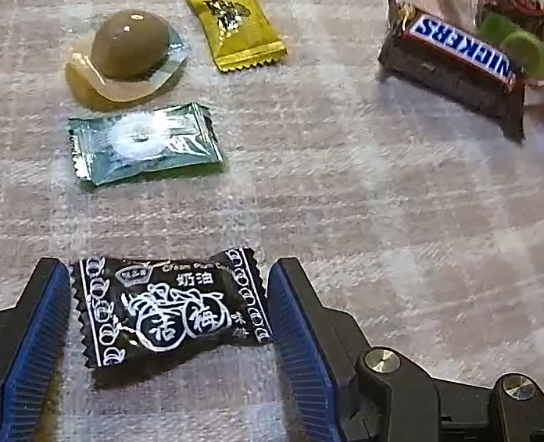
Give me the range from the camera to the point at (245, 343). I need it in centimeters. About 12.1 centimeters from the camera.
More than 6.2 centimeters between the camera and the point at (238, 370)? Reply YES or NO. YES.
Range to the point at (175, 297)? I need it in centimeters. 11.2 centimeters or so.
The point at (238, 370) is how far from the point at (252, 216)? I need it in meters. I get 0.046 meters.
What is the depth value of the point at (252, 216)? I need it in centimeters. Looks like 14.1 centimeters.
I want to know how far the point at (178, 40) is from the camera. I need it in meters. Looks like 0.165 meters.
